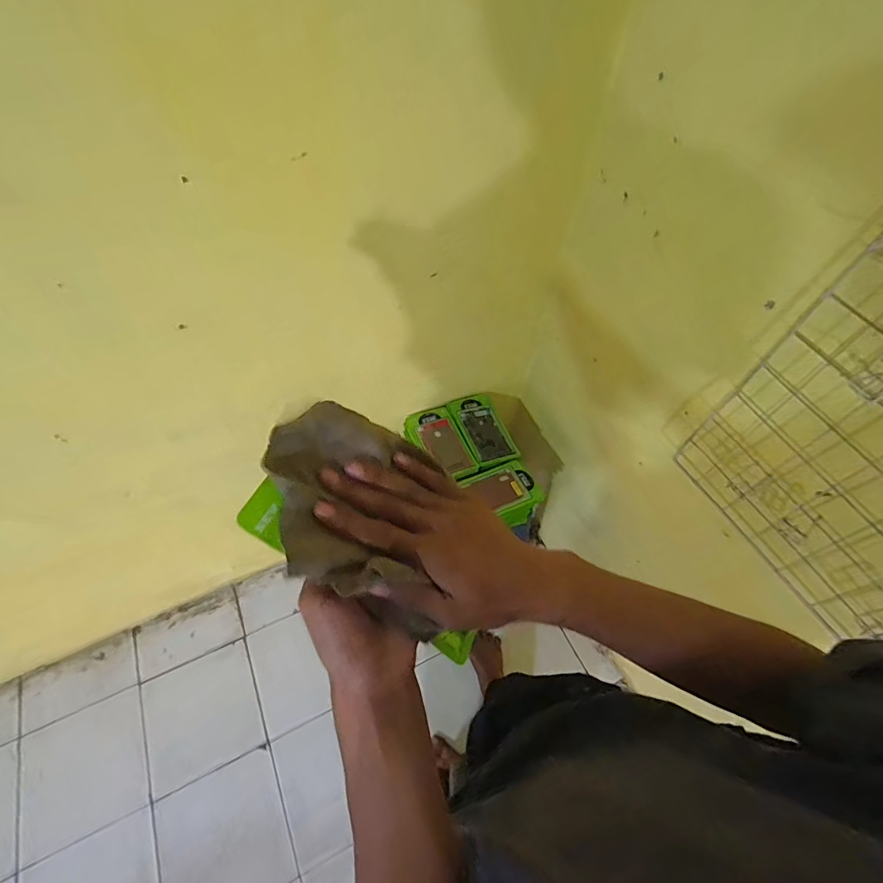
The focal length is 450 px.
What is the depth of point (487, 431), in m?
1.115
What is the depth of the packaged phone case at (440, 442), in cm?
109.4
